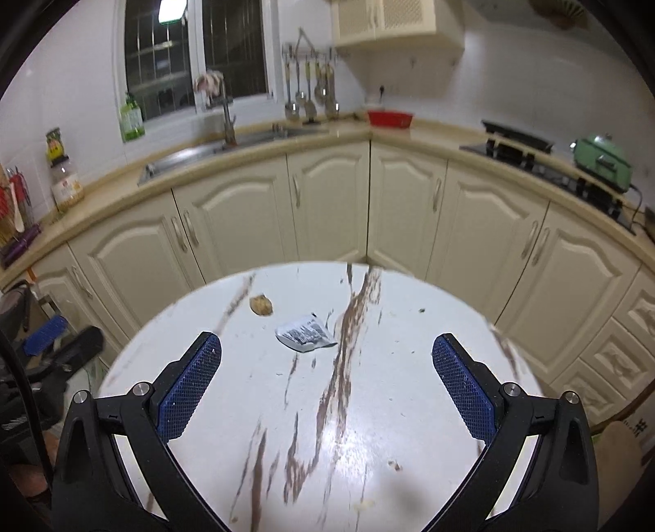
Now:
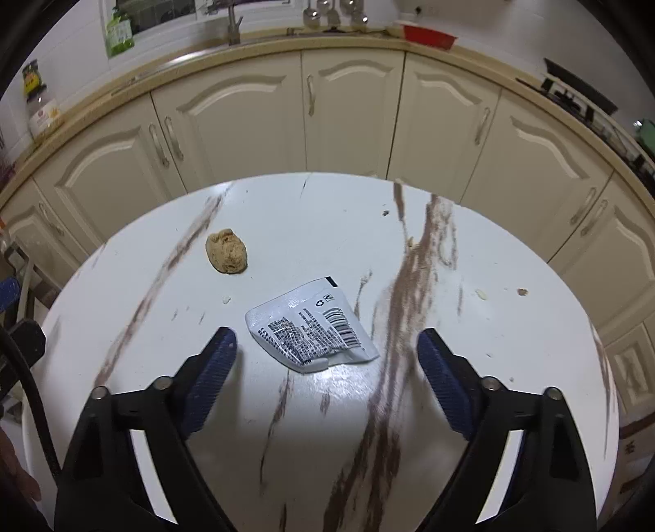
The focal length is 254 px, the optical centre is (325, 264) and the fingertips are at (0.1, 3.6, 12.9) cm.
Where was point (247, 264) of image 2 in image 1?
[272, 310]
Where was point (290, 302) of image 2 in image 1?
[295, 323]
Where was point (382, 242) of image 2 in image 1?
[338, 295]
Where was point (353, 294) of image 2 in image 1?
[324, 319]
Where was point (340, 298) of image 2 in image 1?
[318, 320]
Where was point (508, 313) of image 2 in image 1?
[411, 320]
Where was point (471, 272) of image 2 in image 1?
[388, 304]
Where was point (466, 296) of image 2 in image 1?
[383, 315]
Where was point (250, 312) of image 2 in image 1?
[277, 328]
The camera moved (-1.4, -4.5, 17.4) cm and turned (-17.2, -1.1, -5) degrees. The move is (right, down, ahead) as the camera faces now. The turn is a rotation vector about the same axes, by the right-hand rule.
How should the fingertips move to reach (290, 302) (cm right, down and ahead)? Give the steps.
Match in image 1: (295, 323)
Lens distortion: small
Without the rotation = (295, 323) rotated by (17.2, 1.1, 5) degrees = (299, 243)
Parallax in y = 243 - 302 = -59 px
Pixels from centre = 243 - 264 = -21 px
Depth = (focal length * move down - pixels from centre * move ahead) / parallax = (254 * (-4.5) - (-21) * 17.4) / (-59) = (-1143 - (-365.4)) / (-59) = -777.6 / (-59) = 13.2 cm
Right of the camera = (x - centre x) * depth / focal length = (290 - 325) * 13.2 / 254 = -1.8 cm
Down from the camera = (y - centre y) * depth / focal length = (302 - 264) * 13.2 / 254 = 2.0 cm
Offset = (right, down, depth) - fingertips = (-1.8, 2.0, 13.2) - (0.1, 3.6, 12.9) = (-1.9, -1.6, 0.3) cm
Is that point where the fingertips would close? maybe
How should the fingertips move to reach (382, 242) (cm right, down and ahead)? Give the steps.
Match in image 1: (338, 295)
Lens distortion: small
Without the rotation = (338, 295) rotated by (17.2, 1.1, 5) degrees = (344, 219)
Parallax in x = 344 - 382 = -38 px
Pixels from centre = 344 - 325 = 19 px
Depth = (focal length * move right - pixels from centre * move ahead) / parallax = (254 * (-1.4) - 19 * 17.4) / (-38) = (-355.6 - 330.6) / (-38) = -686.2 / (-38) = 18.1 cm
Right of the camera = (x - centre x) * depth / focal length = (382 - 325) * 18.1 / 254 = 4.1 cm
Down from the camera = (y - centre y) * depth / focal length = (242 - 264) * 18.1 / 254 = -1.6 cm
Offset = (right, down, depth) - fingertips = (4.1, -1.6, 18.1) - (0.1, 3.6, 12.9) = (4.0, -5.2, 5.2) cm
Is that point where the fingertips would close? no
